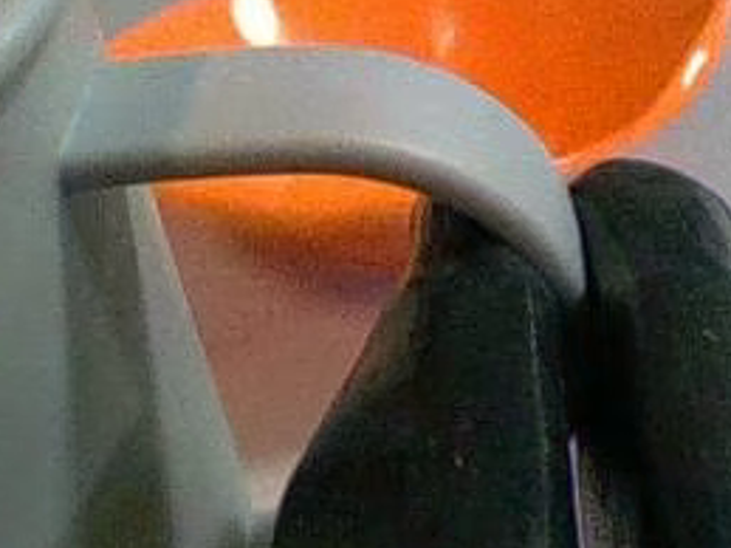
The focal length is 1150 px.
The point at 83,354 appears at a camera distance of 8.5 cm.
The scene depth at the point at 207,546 is 10.7 cm.
Of the point at 23,100 and the point at 162,470, the one farther from the camera is the point at 162,470.
Between the point at 21,478 and the point at 100,512, the distance is 1.0 cm.
By my estimate, the point at 21,478 is 8.2 cm from the camera.
Seen from the camera, the point at 117,224 lies at a depth of 8.8 cm.
The distance between the camera and the point at 100,512 comes out to 9.0 cm.
